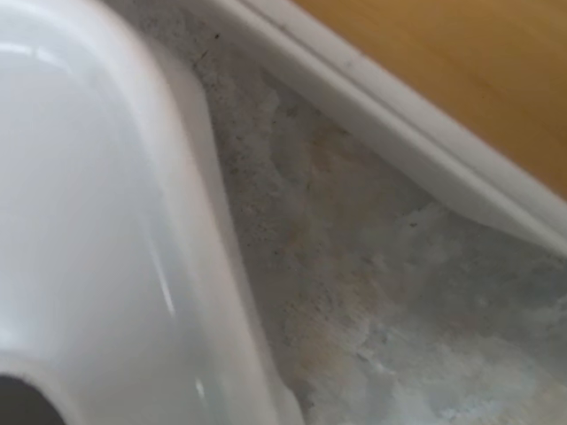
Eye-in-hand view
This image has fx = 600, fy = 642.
### Depth to the surface at (101, 66), please.
Maybe 2.8 in.

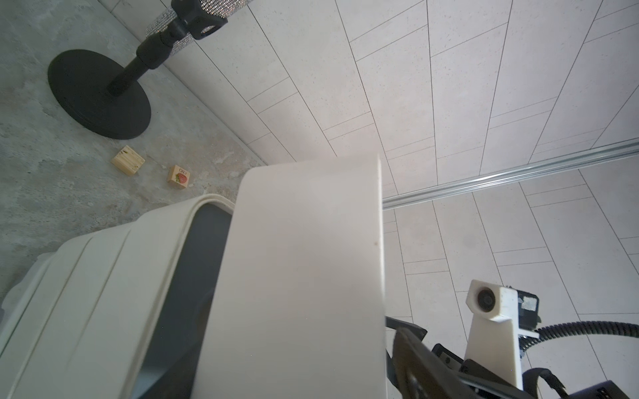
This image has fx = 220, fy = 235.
### Depth to the surface at (474, 253), please.
Maybe 26.5 in.

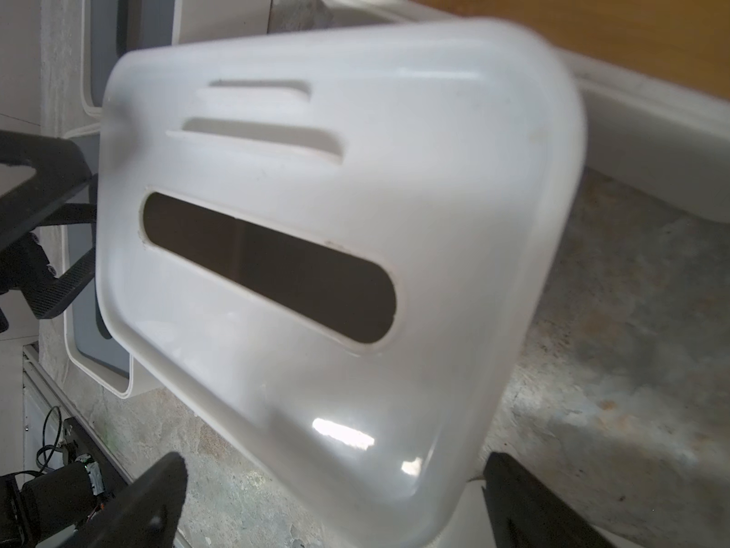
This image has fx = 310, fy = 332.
### Depth to the surface at (282, 524), please.
Maybe 8.4 in.

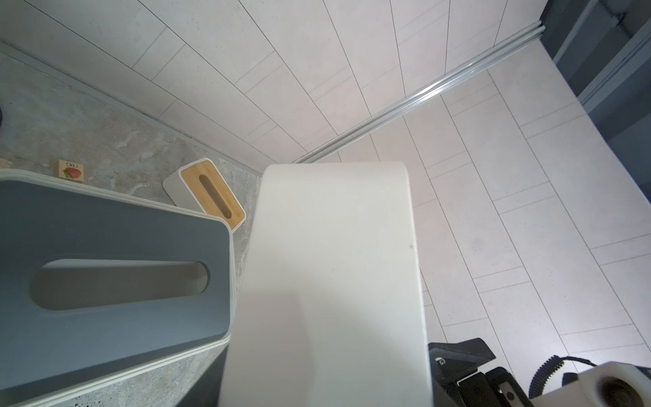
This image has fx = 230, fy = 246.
### Depth to the surface at (543, 84), please.
Maybe 25.0 in.

